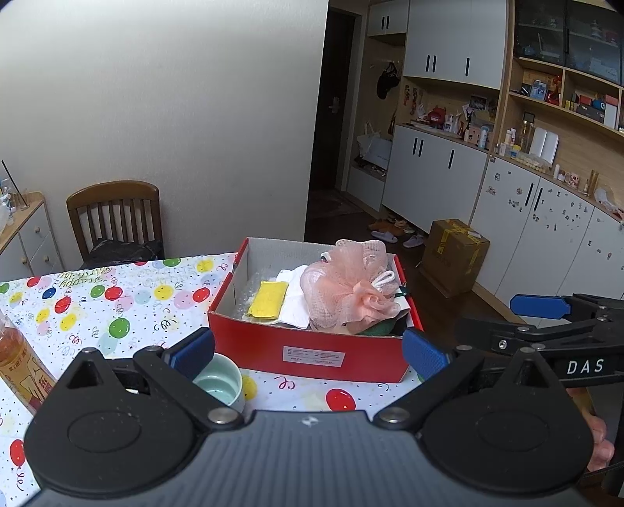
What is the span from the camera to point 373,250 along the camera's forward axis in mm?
383

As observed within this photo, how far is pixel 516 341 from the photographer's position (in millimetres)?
126

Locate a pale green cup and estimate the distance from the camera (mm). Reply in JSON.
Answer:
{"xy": [218, 380], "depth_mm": 345}

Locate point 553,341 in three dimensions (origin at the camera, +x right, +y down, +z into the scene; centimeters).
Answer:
(12.4, 4.1, 10.5)

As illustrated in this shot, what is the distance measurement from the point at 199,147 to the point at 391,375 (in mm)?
1118

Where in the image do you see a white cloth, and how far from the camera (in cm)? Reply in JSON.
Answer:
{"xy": [296, 308], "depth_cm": 38.7}

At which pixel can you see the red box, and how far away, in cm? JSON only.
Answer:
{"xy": [312, 351], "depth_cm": 35.9}

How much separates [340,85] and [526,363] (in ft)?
10.605

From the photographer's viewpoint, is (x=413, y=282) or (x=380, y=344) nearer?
(x=380, y=344)

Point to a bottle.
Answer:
(15, 359)

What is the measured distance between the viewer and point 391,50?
7.953 ft

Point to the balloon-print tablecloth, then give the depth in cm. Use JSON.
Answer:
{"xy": [117, 304], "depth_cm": 46.7}

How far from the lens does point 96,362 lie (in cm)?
6.9

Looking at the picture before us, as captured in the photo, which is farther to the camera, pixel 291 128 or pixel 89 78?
pixel 291 128

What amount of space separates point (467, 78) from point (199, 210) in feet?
6.383

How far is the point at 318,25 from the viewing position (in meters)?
0.995

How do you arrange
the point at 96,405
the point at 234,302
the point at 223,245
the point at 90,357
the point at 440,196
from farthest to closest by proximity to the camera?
the point at 440,196, the point at 223,245, the point at 234,302, the point at 90,357, the point at 96,405

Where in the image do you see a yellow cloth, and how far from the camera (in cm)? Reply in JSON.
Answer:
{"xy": [268, 298], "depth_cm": 40.1}

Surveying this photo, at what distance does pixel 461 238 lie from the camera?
5.505 feet

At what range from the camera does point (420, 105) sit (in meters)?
2.272

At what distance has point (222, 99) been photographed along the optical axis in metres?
1.035

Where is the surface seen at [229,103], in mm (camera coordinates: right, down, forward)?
(-329, -648, 1055)

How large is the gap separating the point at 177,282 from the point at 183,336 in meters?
0.149
